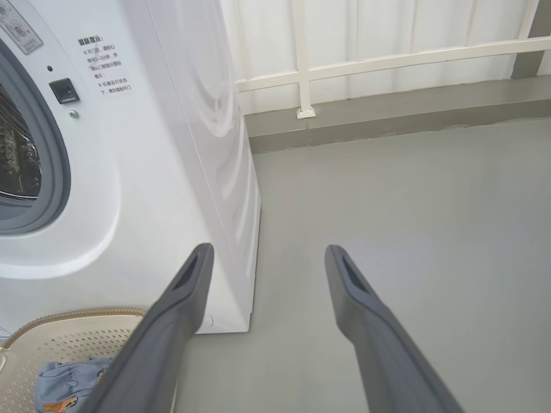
If I'm looking through this camera, how far away is the spot at pixel (152, 226) (centimetres)? Round it. Answer in a sentence. -> From the viewpoint of this photo, the spot at pixel (152, 226) is 34 centimetres away.
How far does the spot at pixel (172, 336) lie from the point of view of this shot (centimetres)? Round it. Answer in a sentence. -> Along the camera's viewing axis, the spot at pixel (172, 336) is 7 centimetres out.
Which is the closer of the two, the spot at pixel (490, 188) or the spot at pixel (378, 58)? Answer in a sentence. -> Of the spot at pixel (490, 188) and the spot at pixel (378, 58), nearest the camera position is the spot at pixel (490, 188).
how far away is the spot at pixel (387, 64) from the camera in this shot
(in centimetres) Round it. Answer in a sentence. -> From the viewpoint of this photo, the spot at pixel (387, 64) is 98 centimetres away.
Give me the range from the camera to the spot at pixel (381, 144). (in centimetres) Round it. Answer in a sentence. -> In camera coordinates, the spot at pixel (381, 144) has a depth of 100 centimetres.
what depth is the spot at pixel (317, 93) at
(in centimetres) Round it. Answer in a sentence. -> The estimated depth of the spot at pixel (317, 93) from the camera is 116 centimetres.
